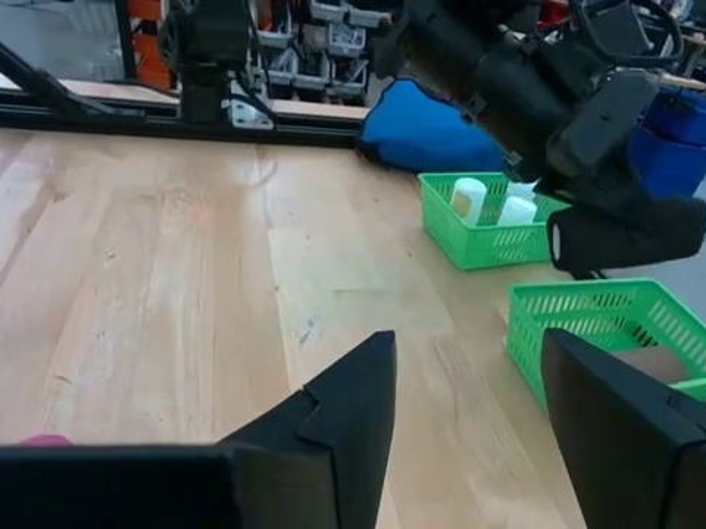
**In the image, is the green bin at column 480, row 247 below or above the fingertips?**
above

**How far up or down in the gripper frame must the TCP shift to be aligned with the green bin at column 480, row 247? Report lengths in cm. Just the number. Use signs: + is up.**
-8.6

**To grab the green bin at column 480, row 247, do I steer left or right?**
right

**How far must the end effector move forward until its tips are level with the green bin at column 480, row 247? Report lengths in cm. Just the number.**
33.3

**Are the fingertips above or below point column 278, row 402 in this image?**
above

